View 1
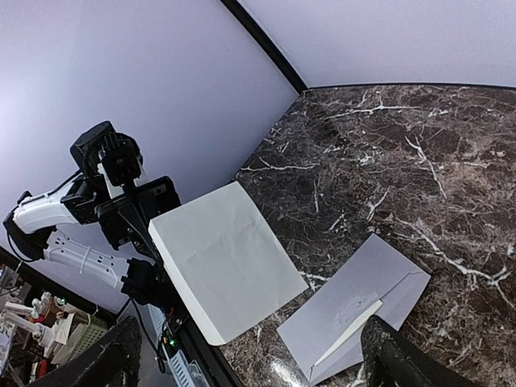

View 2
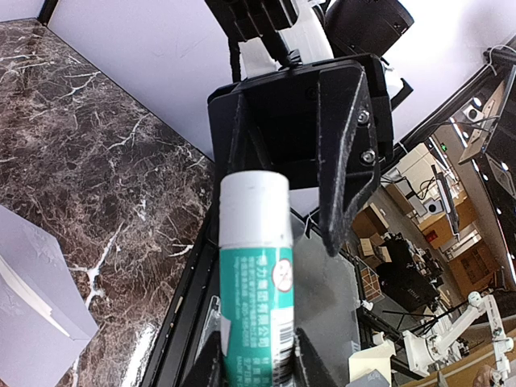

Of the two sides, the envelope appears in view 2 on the left.
